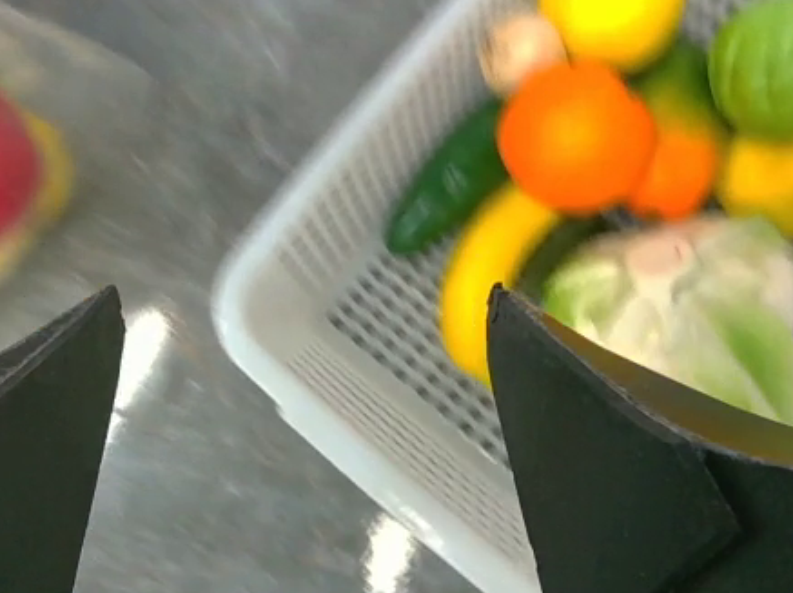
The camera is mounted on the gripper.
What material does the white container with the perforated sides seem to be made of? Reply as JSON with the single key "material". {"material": "plastic"}
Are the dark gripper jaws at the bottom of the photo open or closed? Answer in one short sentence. The gripper is open.
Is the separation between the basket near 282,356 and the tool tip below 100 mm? no
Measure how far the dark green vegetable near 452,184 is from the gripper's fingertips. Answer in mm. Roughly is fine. roughly 270 mm
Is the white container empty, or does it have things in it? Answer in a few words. It has things in it
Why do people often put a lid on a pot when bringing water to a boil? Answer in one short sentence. A lid traps heat, so the water boils faster.
